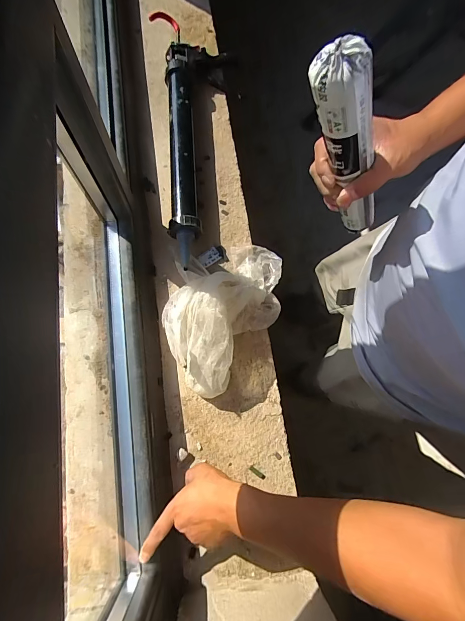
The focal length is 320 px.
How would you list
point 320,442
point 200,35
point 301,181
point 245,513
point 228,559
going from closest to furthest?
point 245,513 → point 228,559 → point 200,35 → point 320,442 → point 301,181

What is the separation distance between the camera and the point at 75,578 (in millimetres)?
487

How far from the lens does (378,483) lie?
127.6 centimetres

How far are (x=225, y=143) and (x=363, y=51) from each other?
0.510 meters

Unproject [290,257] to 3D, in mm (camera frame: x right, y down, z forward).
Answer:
(251, -231, 1423)

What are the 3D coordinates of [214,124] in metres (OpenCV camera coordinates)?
(-0.041, -0.407, 0.704)

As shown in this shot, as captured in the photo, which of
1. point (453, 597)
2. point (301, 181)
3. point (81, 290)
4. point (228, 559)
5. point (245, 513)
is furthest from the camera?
point (301, 181)

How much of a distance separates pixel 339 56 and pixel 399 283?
0.742 feet

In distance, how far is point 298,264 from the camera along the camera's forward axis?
1.417 meters

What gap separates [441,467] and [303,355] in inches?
26.07

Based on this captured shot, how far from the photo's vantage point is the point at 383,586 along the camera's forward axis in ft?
0.973

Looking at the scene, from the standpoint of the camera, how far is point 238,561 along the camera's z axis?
1.699ft

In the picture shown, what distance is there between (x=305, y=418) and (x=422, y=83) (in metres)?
1.460

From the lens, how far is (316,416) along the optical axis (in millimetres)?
1259

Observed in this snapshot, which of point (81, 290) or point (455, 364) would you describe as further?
point (81, 290)

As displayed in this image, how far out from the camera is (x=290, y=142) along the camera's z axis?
1.514 m

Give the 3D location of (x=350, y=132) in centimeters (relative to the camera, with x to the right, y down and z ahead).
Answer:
(10.0, -15.2, 27.9)

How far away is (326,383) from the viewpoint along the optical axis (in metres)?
0.619

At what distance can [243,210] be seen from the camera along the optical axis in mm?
665

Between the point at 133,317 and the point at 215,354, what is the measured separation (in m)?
0.152

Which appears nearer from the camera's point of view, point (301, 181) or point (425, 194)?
point (425, 194)

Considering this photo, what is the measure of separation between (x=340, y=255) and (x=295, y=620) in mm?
647

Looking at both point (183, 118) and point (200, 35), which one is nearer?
point (183, 118)
